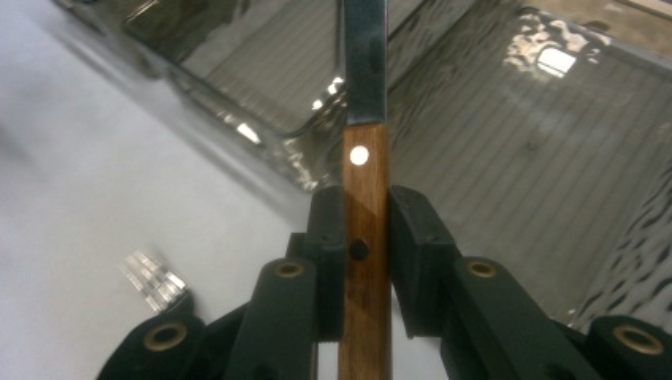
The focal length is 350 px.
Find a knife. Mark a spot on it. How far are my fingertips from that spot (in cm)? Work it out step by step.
Where the fingertips would meet: pixel (362, 210), depth ≈ 11.2 cm
Knife: pixel (365, 182), depth ≈ 8.5 cm
Forward = object depth − fingertip depth = 8.5 − 11.2 = -2.7 cm
Right of the fingertips ≈ -0.2 cm
Down from the fingertips ≈ -0.8 cm
Distance = √(forward² + right² + down²) = √((-2.7)² + (-0.2)² + (-0.8)²) = 2.8 cm
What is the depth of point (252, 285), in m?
0.222
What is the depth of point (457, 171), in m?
0.241
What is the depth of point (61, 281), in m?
0.232
